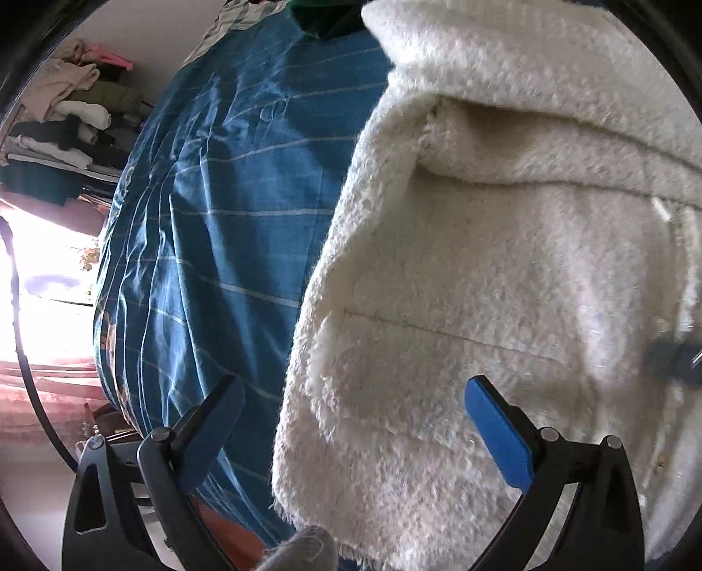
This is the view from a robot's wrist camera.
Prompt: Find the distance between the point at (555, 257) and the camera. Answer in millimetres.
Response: 103 millimetres.

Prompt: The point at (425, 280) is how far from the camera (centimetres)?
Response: 13.1 centimetres.

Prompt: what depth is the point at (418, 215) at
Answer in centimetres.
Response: 13.8 centimetres.

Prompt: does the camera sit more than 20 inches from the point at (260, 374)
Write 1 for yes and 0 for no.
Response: 0

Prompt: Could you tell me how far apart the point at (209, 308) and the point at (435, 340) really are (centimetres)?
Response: 18.3 centimetres.

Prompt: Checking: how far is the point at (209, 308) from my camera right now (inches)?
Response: 8.3 inches.

